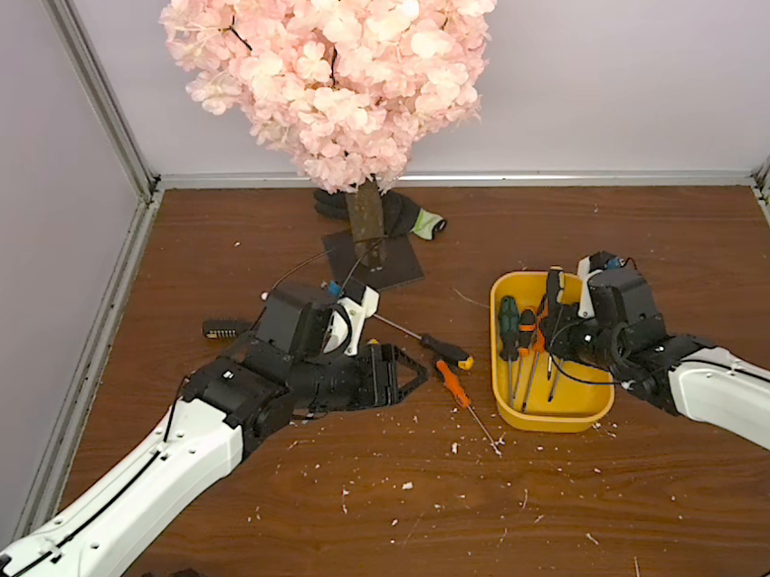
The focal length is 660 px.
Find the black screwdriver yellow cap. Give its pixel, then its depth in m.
(466, 364), 0.966 m
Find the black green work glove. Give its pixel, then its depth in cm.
(403, 217), 115.5 cm
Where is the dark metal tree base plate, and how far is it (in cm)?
(399, 265), 111.3 cm
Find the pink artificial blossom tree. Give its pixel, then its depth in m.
(346, 17), 0.623 m
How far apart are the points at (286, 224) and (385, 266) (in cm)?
20.5
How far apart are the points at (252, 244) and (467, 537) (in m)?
0.601
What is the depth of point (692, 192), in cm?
124.1
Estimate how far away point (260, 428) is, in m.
0.574
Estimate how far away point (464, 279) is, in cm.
110.3
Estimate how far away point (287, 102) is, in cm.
67.7
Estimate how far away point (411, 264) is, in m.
1.115
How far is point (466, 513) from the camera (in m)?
0.849
